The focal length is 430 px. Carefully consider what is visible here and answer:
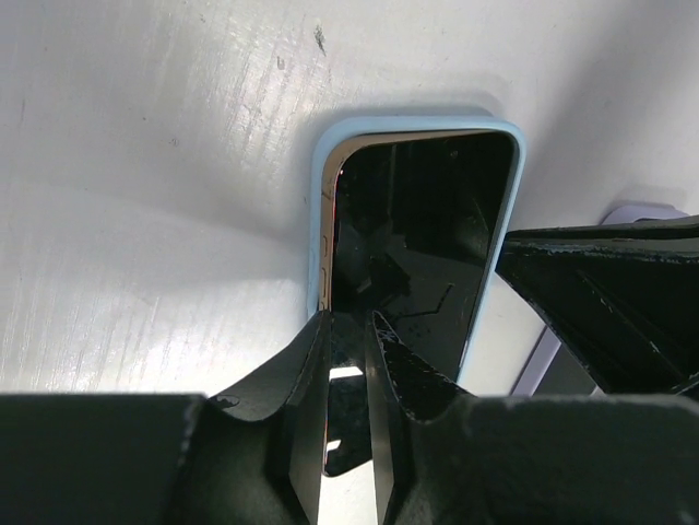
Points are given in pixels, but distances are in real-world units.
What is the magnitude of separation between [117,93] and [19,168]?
0.106 feet

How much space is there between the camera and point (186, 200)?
0.133 metres

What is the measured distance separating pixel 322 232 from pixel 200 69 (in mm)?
63

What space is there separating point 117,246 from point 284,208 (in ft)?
0.175

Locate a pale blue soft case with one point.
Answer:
(317,165)

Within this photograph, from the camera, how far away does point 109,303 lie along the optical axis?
14.1 cm

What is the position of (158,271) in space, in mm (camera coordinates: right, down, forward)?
(-61, -1, 141)

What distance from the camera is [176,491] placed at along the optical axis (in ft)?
0.101

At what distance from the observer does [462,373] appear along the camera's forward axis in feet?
0.752

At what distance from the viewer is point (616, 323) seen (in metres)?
0.159

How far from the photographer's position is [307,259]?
16.2 cm

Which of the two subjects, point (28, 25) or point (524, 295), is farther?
point (524, 295)

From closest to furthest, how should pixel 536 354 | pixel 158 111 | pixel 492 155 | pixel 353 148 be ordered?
pixel 158 111
pixel 353 148
pixel 492 155
pixel 536 354

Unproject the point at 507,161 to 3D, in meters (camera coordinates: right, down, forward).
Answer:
(0.062, -0.043, 0.163)

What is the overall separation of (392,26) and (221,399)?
0.118 metres

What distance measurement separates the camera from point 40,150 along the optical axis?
0.366 feet

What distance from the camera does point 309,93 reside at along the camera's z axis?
0.429 feet

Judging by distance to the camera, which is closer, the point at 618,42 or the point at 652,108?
the point at 618,42
